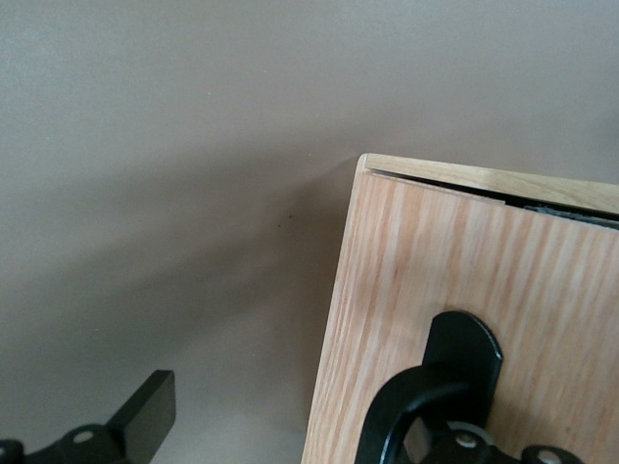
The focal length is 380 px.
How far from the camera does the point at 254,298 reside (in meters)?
0.374

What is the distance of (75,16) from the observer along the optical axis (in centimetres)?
25.6

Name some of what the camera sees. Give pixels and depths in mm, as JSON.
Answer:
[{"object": "handle", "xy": [456, 365], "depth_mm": 203}]

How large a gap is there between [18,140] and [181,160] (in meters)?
0.107

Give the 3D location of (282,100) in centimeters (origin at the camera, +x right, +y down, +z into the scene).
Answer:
(-2.4, -11.7, 33.8)

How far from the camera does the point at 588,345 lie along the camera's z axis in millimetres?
172

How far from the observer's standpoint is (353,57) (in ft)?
1.183

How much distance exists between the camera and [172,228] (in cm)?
32.0

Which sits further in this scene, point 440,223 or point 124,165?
point 124,165

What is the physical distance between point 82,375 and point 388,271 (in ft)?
0.873

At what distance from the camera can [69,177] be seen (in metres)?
0.276

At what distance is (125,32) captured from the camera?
27.1 cm

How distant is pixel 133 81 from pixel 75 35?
0.139 feet

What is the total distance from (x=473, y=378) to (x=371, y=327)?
94 mm

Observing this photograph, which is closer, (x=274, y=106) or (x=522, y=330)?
(x=522, y=330)

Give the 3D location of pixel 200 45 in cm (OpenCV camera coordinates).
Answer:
(-8.5, -14.5, 29.6)

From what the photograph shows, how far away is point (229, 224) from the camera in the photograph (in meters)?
0.344

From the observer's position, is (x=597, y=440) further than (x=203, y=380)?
No
